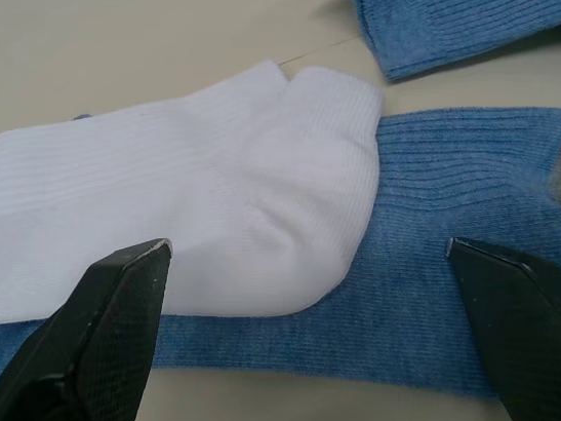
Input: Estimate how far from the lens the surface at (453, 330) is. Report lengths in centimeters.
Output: It's roughly 9.3 cm from the lens.
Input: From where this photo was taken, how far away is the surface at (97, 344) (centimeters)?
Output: The depth is 6.1 cm.
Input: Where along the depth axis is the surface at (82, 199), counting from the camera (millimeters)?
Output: Roughly 139 mm.
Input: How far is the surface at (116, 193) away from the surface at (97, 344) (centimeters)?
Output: 8.4 cm or so.
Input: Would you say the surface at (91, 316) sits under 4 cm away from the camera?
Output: No.
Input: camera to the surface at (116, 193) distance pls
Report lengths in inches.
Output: The depth is 5.3 in.
